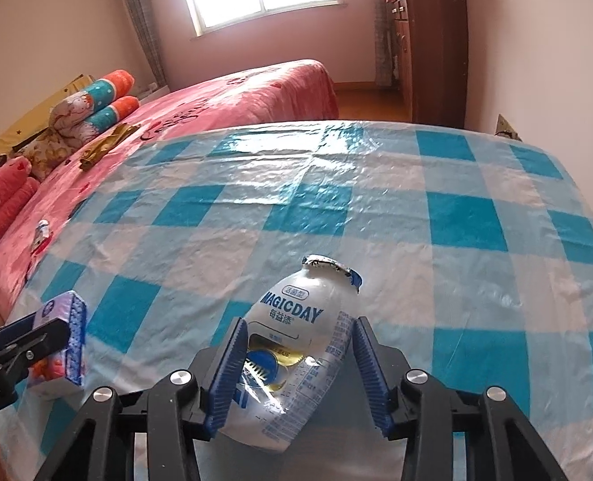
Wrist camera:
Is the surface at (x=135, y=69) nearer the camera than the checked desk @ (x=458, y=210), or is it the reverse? The checked desk @ (x=458, y=210).
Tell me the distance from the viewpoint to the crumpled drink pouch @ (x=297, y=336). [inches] Roughly 4.2 in.
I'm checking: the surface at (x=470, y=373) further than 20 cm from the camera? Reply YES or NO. NO.
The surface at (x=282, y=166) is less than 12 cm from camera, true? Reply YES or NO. NO.
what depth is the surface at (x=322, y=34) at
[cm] Roughly 191.8 cm.
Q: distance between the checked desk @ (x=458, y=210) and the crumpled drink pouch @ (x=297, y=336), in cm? Roughly 14.5 cm.
